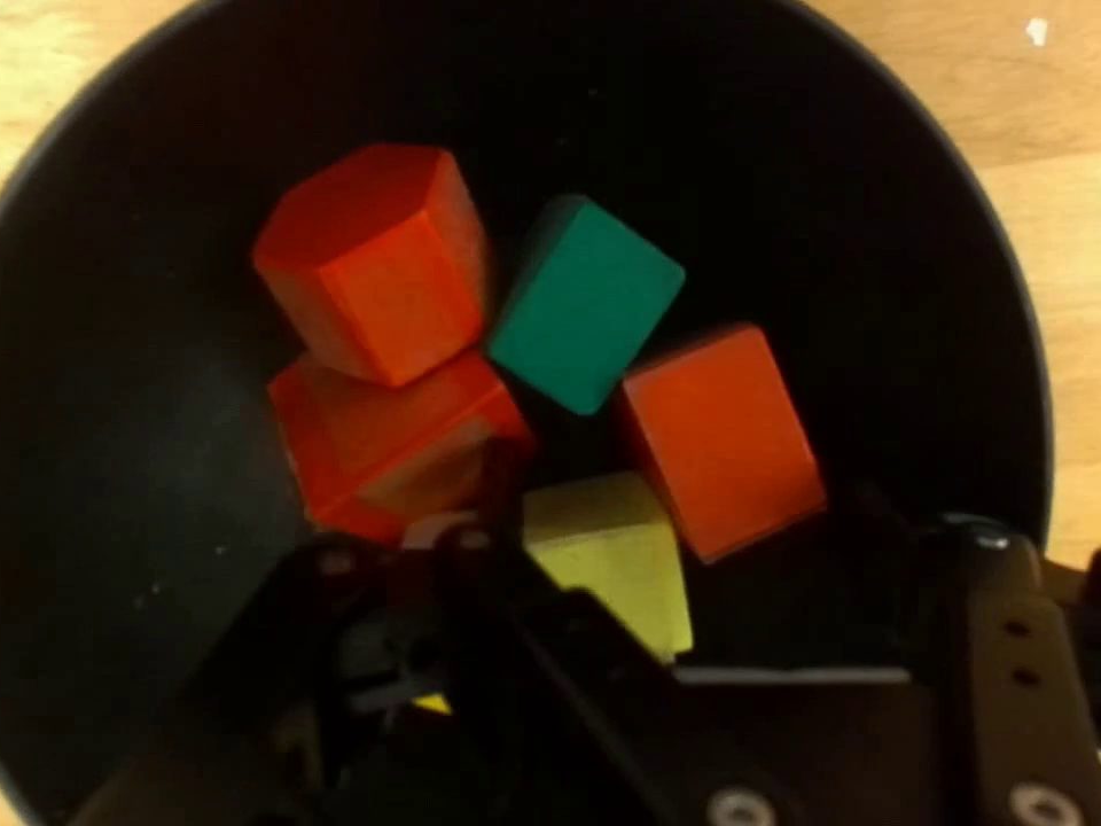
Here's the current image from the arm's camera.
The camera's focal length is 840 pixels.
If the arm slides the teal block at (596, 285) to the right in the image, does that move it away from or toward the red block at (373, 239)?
away from
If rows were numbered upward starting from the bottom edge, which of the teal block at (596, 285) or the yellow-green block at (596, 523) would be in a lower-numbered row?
the yellow-green block
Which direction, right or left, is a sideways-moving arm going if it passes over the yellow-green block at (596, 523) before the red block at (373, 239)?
left
